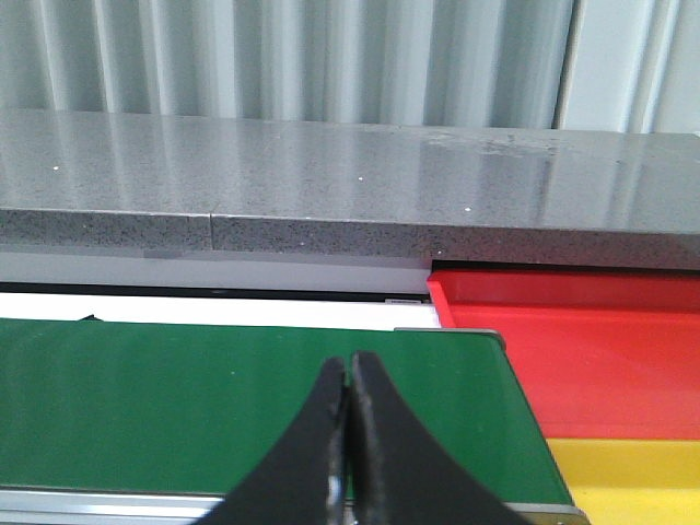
The gripper tips — how far from the yellow tray seen at (630,481)?
12.1 inches.

The gripper tips — how far from the red tray seen at (604,345)?
17.7 inches.

